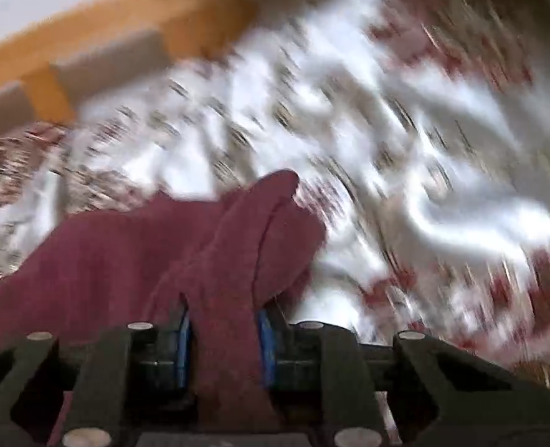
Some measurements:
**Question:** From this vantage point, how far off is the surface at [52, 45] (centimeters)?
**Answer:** Estimated at 48.9cm.

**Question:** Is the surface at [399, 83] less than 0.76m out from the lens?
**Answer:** Yes

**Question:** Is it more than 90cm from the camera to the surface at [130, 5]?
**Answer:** No

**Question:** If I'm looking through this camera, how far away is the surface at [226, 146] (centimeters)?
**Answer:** 36.9cm or so.

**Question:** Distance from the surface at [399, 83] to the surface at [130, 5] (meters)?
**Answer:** roughly 0.349m

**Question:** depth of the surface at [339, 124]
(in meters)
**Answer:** The surface at [339, 124] sits about 0.342m away.

